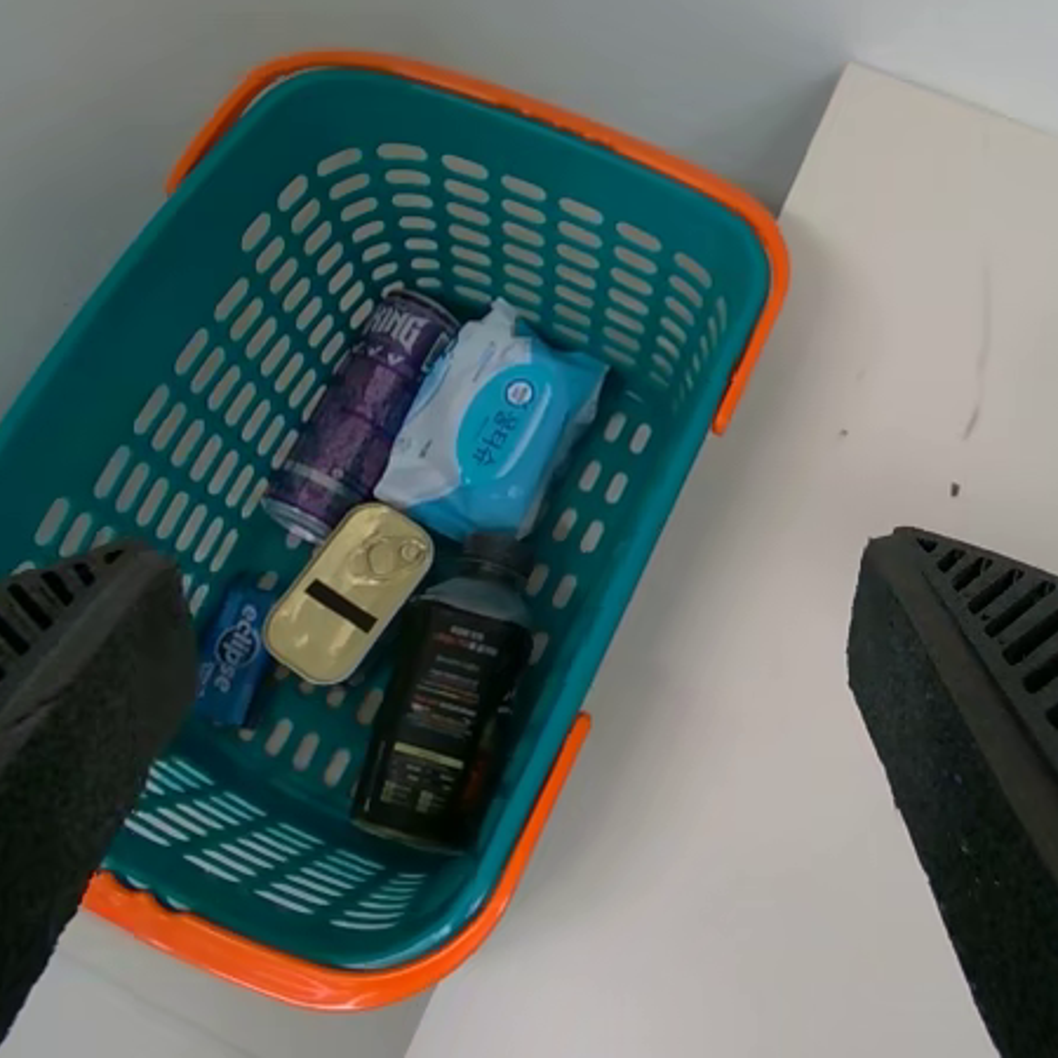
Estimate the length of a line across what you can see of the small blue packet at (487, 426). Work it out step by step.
Physical size: about 9.7 cm
Edge pixels: (422, 390), (559, 467)
Size in pixels = sqrt((559 - 422)^2 + (467 - 390)^2) = 157 px
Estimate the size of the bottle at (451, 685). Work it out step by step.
Physical size: about 16.3 cm
Edge pixels: (410, 842), (492, 535)
Size in pixels = sqrt((492 - 410)^2 + (842 - 535)^2) = 318 px
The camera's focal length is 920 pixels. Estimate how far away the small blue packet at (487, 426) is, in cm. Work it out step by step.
Depth = focal length * physical size / size in pixels = 920 * 9.7 / 157 = 56.8 cm
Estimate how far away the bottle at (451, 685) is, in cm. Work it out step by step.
Depth = focal length * physical size / size in pixels = 920 * 16.3 / 318 = 47.2 cm
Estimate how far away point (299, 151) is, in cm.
47.1
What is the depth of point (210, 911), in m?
0.31
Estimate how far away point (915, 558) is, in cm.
10.7
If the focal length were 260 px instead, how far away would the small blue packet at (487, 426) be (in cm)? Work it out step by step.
Depth = focal length * physical size / size in pixels = 260 * 9.7 / 157 = 16.1 cm
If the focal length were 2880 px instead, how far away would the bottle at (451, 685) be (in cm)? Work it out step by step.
Depth = focal length * physical size / size in pixels = 2880 * 16.3 / 318 = 147.6 cm
